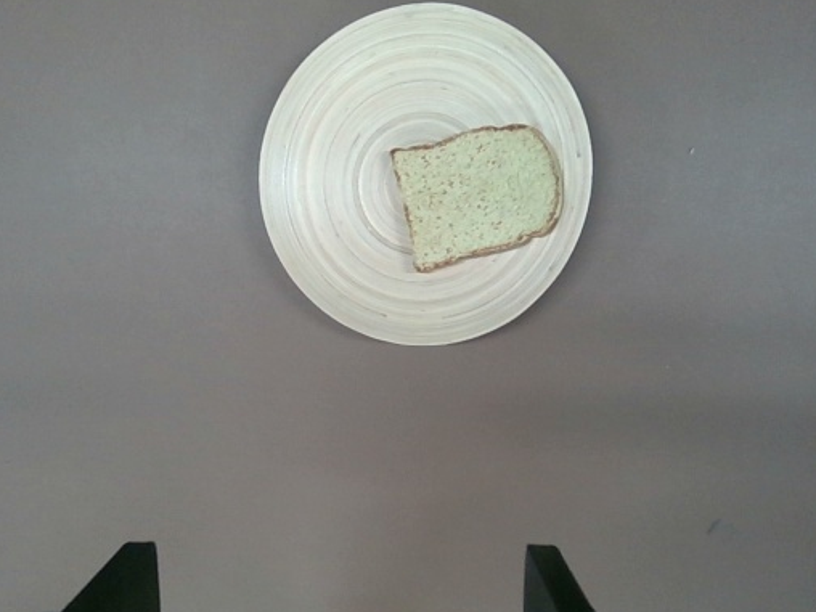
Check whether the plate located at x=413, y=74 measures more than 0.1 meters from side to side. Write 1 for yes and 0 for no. 1
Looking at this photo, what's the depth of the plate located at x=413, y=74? 22.3 inches
